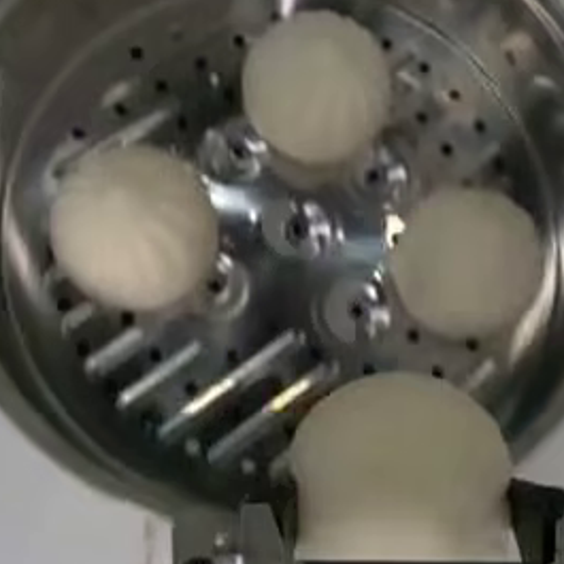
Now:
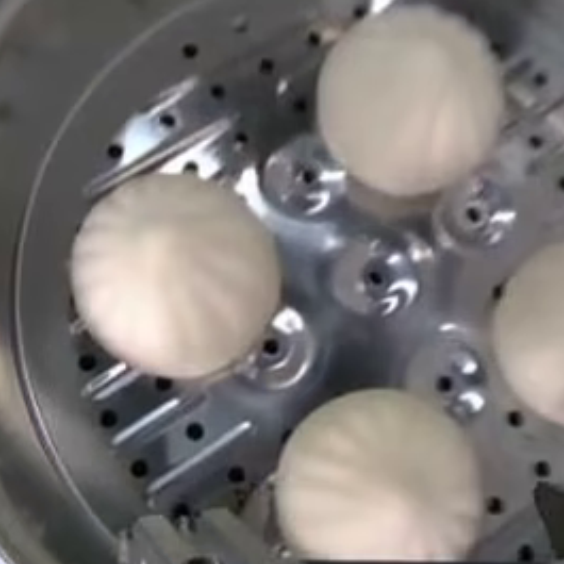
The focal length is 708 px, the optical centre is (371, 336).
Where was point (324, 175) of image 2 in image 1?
[251, 149]
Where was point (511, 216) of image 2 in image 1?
[403, 175]
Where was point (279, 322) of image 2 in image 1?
[219, 266]
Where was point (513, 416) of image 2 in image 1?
[412, 333]
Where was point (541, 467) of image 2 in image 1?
[436, 370]
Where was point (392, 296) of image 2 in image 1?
[312, 240]
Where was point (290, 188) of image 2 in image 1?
[224, 160]
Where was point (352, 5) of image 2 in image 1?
[267, 12]
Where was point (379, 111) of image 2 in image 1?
[290, 94]
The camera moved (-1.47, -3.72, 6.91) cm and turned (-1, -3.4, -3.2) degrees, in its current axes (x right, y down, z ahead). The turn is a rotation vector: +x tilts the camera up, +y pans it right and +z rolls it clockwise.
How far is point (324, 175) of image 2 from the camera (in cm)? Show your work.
Same point in image 1: (251, 149)
Lens distortion: small
Corrected for the turn = (251, 149) rotated by (1, 3.4, 3.2) degrees = (304, 132)
Parallax in y = 132 − 175 = -43 px
Pixels from centre = 132 − 336 = -204 px
Depth = (focal length × move down − pixels from centre × move ahead) / parallax = (708 × (-3.72) − (-204) × 6.91) / (-43) = (-2633.76 − (-1409.64)) / (-43) = -1224.12 / (-43) = 28.5 cm
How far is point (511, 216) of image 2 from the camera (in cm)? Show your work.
Same point in image 1: (403, 175)
Lens distortion: small
Corrected for the turn = (403, 175) rotated by (1, 3.4, 3.2) degrees = (455, 164)
Parallax in x = 455 − 511 = -56 px
Pixels from centre = 455 − 371 = 84 px
Depth = (focal length × move right − pixels from centre × move ahead) / parallax = (708 × (-1.47) − 84 × 6.91) / (-56) = (-1040.76 − 580.44) / (-56) = -1621.2 / (-56) = 28.9 cm
